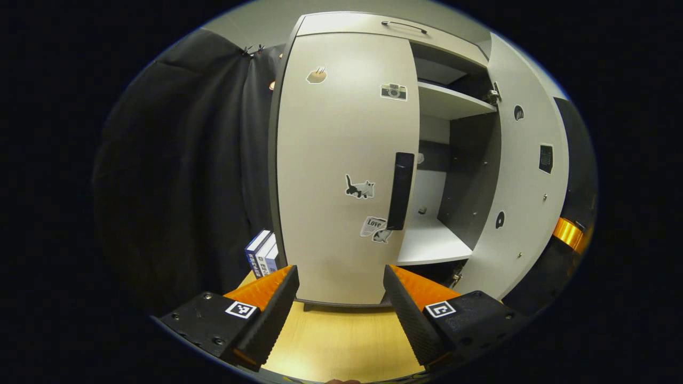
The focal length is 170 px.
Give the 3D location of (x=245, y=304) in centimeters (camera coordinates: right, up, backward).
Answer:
(-5.2, -6.8, -6.2)

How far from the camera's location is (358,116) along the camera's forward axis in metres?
0.26

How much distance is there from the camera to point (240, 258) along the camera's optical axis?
0.74 m

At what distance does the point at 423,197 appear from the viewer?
58.6 cm

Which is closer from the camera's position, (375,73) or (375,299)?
(375,73)

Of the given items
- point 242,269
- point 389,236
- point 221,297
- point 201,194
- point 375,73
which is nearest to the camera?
point 221,297

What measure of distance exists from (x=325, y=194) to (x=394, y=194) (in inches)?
4.72

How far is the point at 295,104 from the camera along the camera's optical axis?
0.849ft

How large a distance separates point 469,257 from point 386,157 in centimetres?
41.6

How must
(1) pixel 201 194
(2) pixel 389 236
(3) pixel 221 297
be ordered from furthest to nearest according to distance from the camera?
1. (1) pixel 201 194
2. (2) pixel 389 236
3. (3) pixel 221 297

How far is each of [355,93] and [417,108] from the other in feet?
0.37

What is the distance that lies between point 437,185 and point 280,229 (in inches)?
21.88

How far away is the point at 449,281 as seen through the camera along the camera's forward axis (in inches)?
16.52

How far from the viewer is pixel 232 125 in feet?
2.09

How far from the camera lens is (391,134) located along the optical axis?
264mm

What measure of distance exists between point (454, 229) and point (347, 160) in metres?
0.46

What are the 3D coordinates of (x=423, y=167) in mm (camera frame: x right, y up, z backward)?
(294, 107, -553)

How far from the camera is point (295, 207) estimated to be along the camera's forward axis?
1.038ft

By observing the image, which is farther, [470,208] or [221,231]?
[221,231]

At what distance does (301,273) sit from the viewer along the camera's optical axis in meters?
0.38

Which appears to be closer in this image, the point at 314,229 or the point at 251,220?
the point at 314,229

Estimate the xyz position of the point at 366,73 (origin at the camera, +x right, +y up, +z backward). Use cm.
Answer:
(4.6, 24.8, -23.3)

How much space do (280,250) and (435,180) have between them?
569 mm
